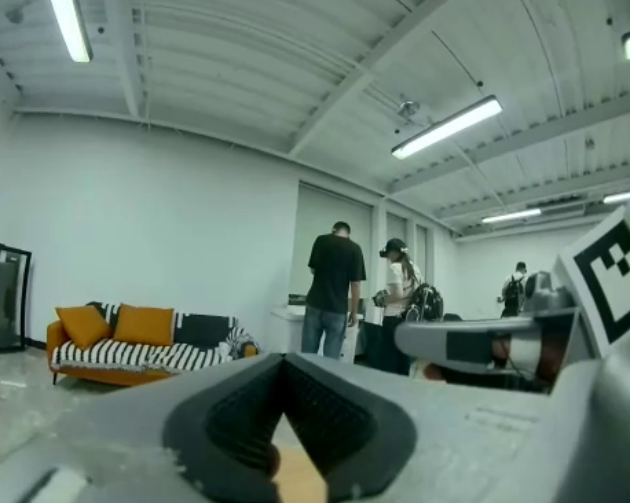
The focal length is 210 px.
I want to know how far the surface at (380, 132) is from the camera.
Roughly 7.1 feet from the viewpoint.
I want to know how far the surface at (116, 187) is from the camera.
Roughly 4.8 feet from the viewpoint.
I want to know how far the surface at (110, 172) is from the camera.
Roughly 4.7 feet from the viewpoint.
